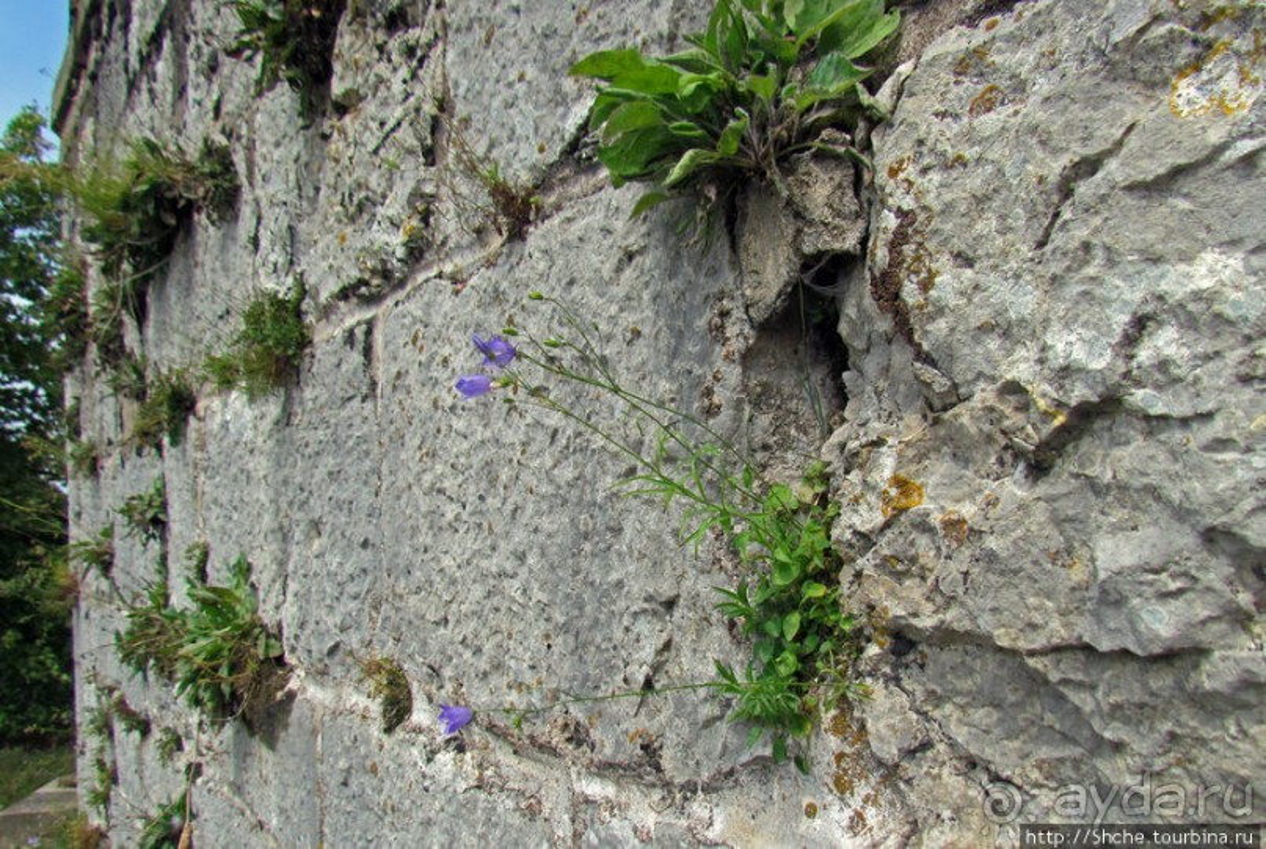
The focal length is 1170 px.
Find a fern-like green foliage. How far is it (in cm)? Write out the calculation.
Pixel: (207, 645)
Opposite edges: (130, 609), (284, 683)
Span in pixels = sqrt((284 - 130)^2 + (683 - 609)^2) = 171 px
Real span: about 16.5 cm
Distance = focal length * real span / span in pixels = 1170 * 16.5 / 171 = 112.9 cm
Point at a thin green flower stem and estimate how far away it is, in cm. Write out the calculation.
Pixel: (598, 699)
Opposite edges: (476, 711), (723, 683)
Span in pixels = sqrt((723 - 476)^2 + (711 - 683)^2) = 249 px
Real span: about 14.4 cm
Distance = focal length * real span / span in pixels = 1170 * 14.4 / 249 = 67.7 cm
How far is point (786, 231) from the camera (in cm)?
58.5
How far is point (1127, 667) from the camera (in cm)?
45.8
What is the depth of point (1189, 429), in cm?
44.4
